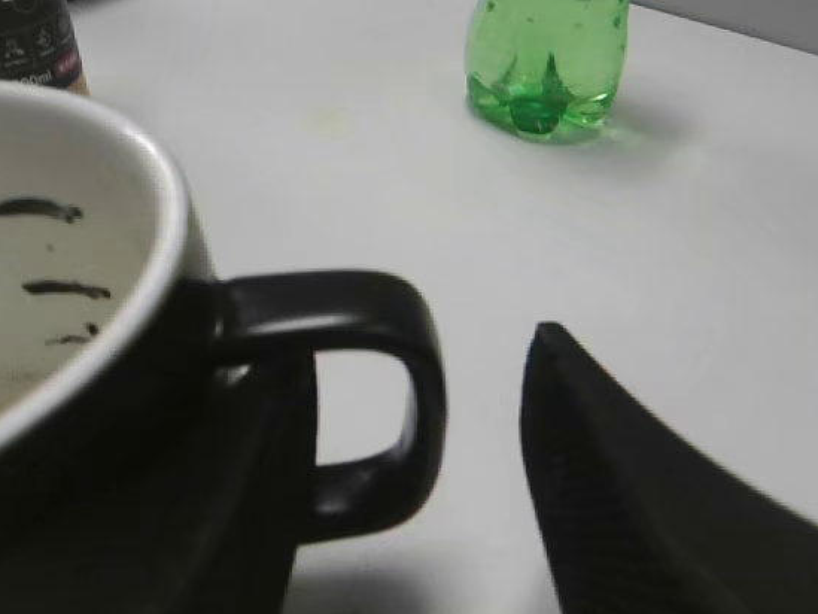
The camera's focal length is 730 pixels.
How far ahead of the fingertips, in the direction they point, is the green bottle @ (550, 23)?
15.8 centimeters
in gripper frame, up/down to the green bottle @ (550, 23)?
3.6 centimeters up
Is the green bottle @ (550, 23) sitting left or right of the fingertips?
Right
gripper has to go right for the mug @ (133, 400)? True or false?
False
